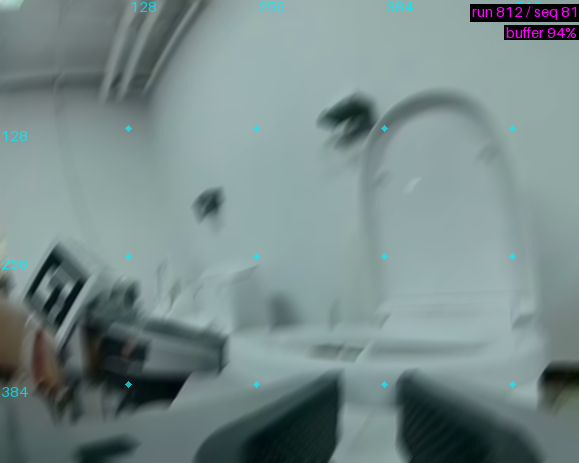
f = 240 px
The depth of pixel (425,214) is 49 cm.
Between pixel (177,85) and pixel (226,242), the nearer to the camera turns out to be pixel (226,242).
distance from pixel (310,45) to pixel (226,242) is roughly 122 cm
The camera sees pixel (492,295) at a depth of 37 cm.
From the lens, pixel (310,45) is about 92 cm away.
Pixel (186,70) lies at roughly 175 cm from the camera.
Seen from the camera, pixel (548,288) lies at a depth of 43 cm.
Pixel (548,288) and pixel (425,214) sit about 49 cm from each other.
